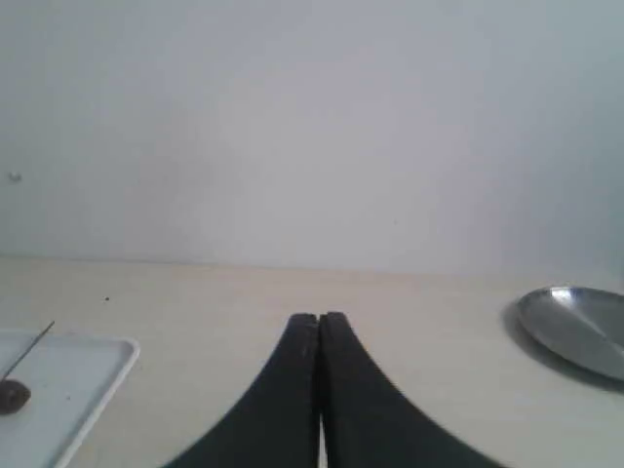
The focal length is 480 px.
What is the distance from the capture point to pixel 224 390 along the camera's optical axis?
45.8cm

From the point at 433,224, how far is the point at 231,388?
0.359 meters

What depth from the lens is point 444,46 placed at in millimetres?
579

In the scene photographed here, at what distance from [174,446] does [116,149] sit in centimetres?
40.7

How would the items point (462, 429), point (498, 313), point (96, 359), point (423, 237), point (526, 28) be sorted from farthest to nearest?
point (423, 237)
point (498, 313)
point (526, 28)
point (96, 359)
point (462, 429)

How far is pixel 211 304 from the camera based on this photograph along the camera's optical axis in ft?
1.984

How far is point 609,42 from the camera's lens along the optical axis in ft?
1.861

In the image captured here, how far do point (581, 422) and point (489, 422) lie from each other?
0.082 meters

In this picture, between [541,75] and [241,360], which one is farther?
[541,75]

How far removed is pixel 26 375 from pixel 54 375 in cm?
2.5

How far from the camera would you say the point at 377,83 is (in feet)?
1.968

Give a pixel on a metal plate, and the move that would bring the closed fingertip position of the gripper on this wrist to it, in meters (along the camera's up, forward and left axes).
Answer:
(576, 328), offset (-0.103, 0.463, -0.319)

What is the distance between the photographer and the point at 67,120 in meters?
0.640

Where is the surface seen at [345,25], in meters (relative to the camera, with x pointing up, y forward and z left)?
(0.226, 0.576, -0.042)

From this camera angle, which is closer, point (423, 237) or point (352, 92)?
point (352, 92)

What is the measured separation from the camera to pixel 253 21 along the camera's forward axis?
0.580 metres

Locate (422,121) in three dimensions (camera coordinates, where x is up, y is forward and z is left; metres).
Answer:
(0.119, 0.615, -0.144)

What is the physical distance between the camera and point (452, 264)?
2.286 ft
